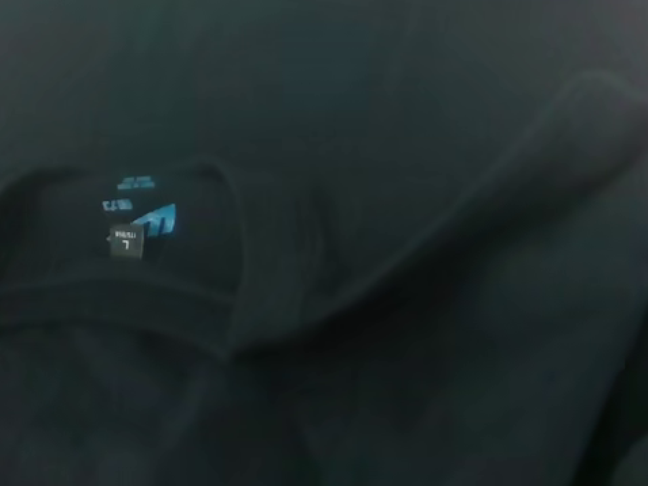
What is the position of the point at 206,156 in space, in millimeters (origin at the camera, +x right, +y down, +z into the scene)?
(-51, -38, 359)

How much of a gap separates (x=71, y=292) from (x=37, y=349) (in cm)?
2.7

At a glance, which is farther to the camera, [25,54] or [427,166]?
[25,54]

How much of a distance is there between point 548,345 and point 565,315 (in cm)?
1.1

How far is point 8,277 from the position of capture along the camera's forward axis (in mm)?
357

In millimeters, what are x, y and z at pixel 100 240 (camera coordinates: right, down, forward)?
(-96, -1, 351)

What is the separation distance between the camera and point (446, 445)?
244 millimetres

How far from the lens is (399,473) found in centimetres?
24.4

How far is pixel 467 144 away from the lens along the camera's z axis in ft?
1.032

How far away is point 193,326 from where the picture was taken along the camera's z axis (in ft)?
1.006

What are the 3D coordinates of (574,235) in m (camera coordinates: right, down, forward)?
(0.081, -0.002, 0.273)

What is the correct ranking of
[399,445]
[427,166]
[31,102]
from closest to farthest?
[399,445] < [427,166] < [31,102]

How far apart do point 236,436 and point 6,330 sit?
0.420 feet

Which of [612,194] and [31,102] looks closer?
[612,194]

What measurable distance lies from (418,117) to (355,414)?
13.0 centimetres

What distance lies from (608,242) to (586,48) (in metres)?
0.094

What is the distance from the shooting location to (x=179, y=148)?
0.373 m

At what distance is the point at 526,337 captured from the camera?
0.256 meters

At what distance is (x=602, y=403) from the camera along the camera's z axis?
9.30 inches

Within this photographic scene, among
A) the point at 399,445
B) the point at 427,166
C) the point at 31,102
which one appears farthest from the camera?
the point at 31,102

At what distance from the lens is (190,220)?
34.2cm

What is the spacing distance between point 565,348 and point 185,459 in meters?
0.127

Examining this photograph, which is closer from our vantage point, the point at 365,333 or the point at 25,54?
the point at 365,333
